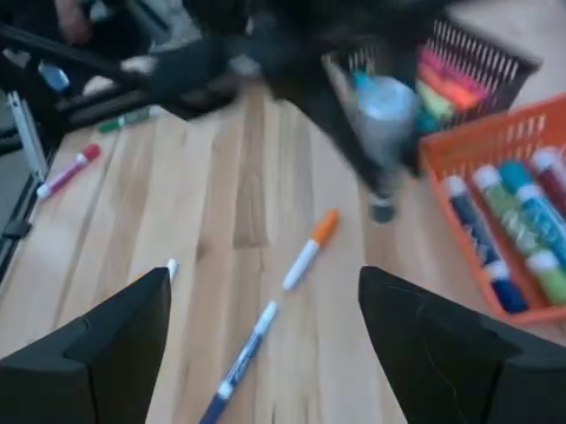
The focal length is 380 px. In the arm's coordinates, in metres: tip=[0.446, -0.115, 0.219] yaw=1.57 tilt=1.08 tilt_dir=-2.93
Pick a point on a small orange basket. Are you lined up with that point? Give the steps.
Small orange basket: pixel (545, 177)
Spot straight below the gripper: (358, 422)
Gap right in the image ≈ 0.176 m
Gap up in the image ≈ 0.151 m
Image right, in the arm's axes = (cos(yaw), sin(yaw)) = (cos(1.57), sin(1.57)) = (0.001, 1.000)
Image up, in the arm's axes = (-sin(yaw), cos(yaw)) = (-1.000, 0.001)
Move = gap right × image right + gap up × image up = 0.176 × (0.001, 1.000) + 0.151 × (-1.000, 0.001) = (-0.151, 0.176) m
Target = tip + move = (0.446, -0.115) + (-0.151, 0.176) = (0.295, 0.061) m
Length of the move = √((-0.151)² + 0.176²) = 0.232 m
Lined up (within 0.02 m)? 0.232 ≥ 0.02, so no
